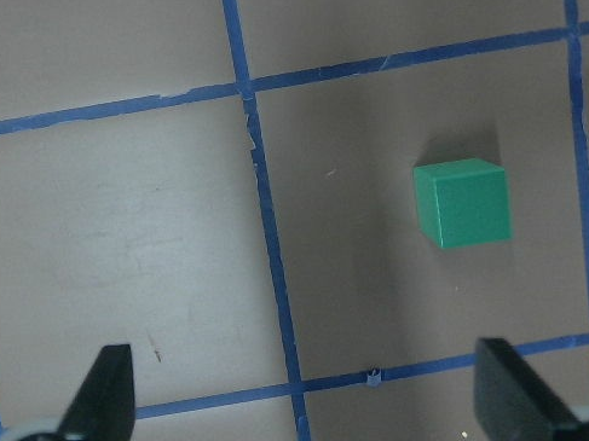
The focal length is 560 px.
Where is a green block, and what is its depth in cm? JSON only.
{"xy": [463, 208], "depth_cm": 36.8}
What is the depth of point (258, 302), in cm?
42.9
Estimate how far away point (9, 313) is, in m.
0.427
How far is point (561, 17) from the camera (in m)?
0.403
